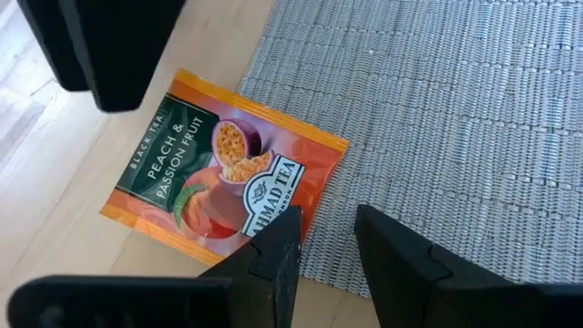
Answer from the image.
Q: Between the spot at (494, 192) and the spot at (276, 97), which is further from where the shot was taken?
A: spot at (276, 97)
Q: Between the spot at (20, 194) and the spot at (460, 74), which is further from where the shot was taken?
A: spot at (20, 194)
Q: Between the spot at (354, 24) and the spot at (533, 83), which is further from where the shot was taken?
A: spot at (354, 24)
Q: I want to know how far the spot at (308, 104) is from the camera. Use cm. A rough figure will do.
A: 12
